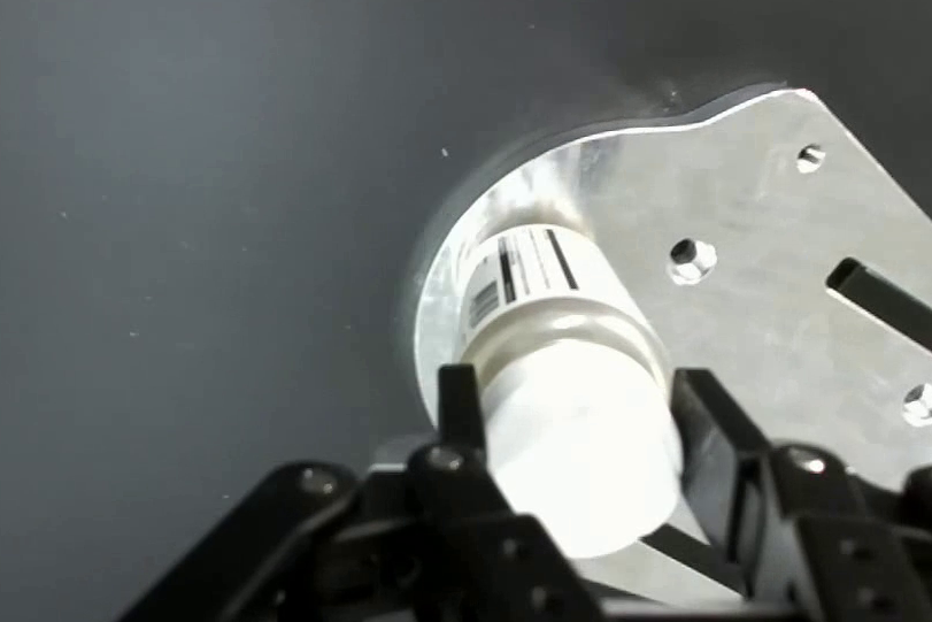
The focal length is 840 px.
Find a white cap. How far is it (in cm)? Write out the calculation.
Position in the image: (585, 448)
Edges: (548, 345), (616, 549)
Size in pixels = sqrt((616 - 548)^2 + (549 - 345)^2) = 215 px
Physical size: about 4.1 cm
Distance = focal length * physical size / size in pixels = 840 * 4.1 / 215 = 16.0 cm
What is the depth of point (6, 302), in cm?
30.6
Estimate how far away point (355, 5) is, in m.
0.27
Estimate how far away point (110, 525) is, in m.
0.34
